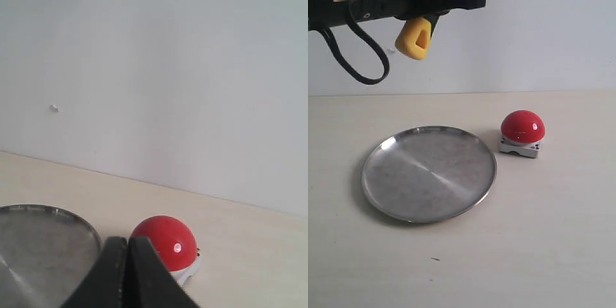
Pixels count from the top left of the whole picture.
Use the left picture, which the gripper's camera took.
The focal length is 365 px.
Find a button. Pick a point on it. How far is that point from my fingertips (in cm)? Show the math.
Where the fingertips would meet: pixel (130, 262), depth ≈ 12.0 cm
Button: pixel (165, 241), depth ≈ 46.4 cm
Forward = object depth − fingertip depth = 46.4 − 12.0 = 34.4 cm
Right of the fingertips ≈ 5.0 cm
Down from the fingertips ≈ 7.0 cm
Total distance = √(forward² + right² + down²) = √(34.4² + 5.0² + 7.0²) = 35.5 cm
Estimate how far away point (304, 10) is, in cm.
49.2
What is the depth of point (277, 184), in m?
0.622
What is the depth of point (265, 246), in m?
0.562
